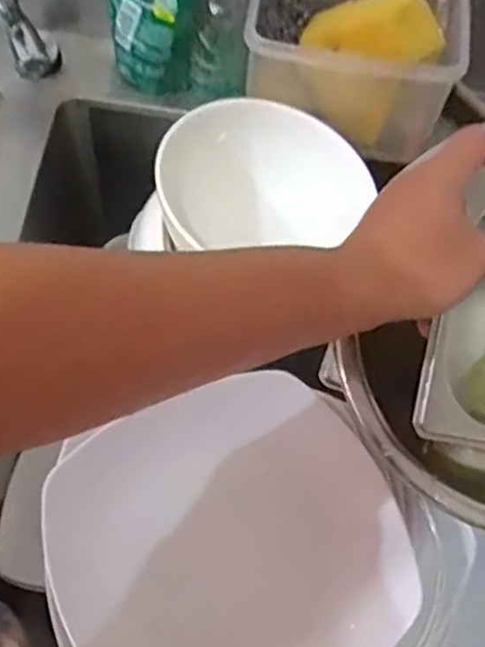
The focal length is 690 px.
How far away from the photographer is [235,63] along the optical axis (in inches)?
25.92

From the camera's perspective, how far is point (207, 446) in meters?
0.499

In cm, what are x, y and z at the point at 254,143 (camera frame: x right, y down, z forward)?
(0.9, -14.4, 60.4)

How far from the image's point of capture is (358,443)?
0.490 m

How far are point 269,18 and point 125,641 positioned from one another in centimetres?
52.7

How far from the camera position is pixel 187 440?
19.63 inches

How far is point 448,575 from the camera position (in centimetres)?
49.0

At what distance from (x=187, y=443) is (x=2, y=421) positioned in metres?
0.235

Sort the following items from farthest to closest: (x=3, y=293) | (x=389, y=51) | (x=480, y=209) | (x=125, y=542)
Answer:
1. (x=389, y=51)
2. (x=125, y=542)
3. (x=480, y=209)
4. (x=3, y=293)

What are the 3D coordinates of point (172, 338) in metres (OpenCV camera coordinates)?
(-0.031, 0.008, 0.300)

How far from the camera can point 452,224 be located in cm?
37.0

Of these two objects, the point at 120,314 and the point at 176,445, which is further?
the point at 176,445

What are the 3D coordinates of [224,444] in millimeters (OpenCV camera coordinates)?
(-13, 90, 499)

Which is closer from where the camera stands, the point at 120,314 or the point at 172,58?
the point at 120,314

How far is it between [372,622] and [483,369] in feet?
0.726

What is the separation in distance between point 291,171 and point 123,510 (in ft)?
1.073

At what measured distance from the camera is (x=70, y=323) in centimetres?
26.9

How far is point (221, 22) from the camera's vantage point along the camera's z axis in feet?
2.041

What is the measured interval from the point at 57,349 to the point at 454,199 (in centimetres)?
22.8

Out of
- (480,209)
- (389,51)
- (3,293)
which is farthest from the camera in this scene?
(389,51)

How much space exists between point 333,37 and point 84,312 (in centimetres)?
41.7

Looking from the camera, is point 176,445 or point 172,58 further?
point 172,58

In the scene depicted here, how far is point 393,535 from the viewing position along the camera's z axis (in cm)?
45.2
